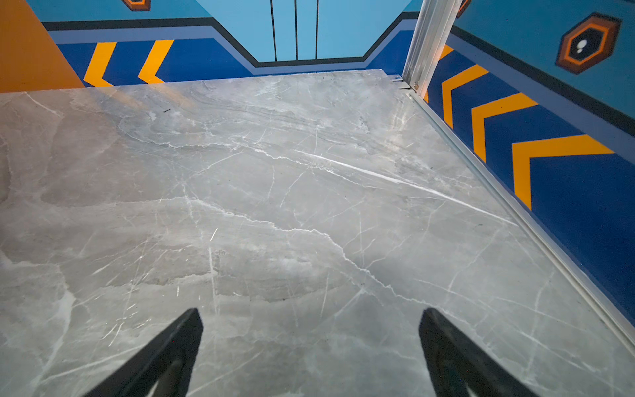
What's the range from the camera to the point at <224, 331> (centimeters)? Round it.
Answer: about 15 centimeters
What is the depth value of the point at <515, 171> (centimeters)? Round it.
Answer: about 29 centimeters
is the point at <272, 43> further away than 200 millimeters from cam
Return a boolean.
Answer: true
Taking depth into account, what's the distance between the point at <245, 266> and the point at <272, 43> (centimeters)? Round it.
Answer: about 35 centimeters
